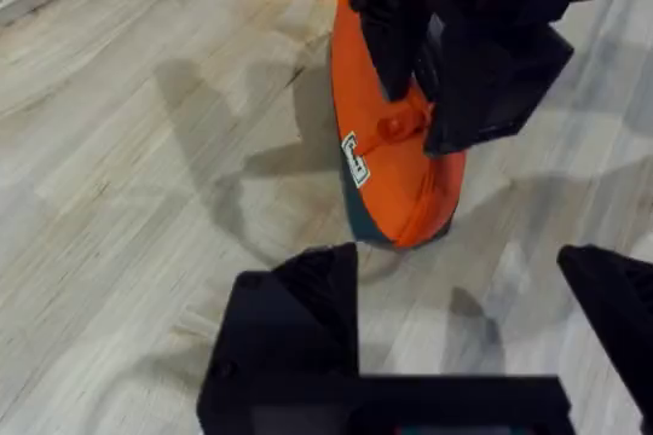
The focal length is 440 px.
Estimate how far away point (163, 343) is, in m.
0.291
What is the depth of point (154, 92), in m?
0.353
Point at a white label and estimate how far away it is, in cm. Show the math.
Location: (358, 168)
Edge pixels: (346, 136), (364, 183)
Size in the image = √((364 - 346)² + (183 - 136)²) = 50 px
Physical size ≈ 3.7 cm
Depth = focal length × physical size / size in the image = 440 × 3.7 / 50 = 32.6 cm
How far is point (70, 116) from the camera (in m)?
0.333
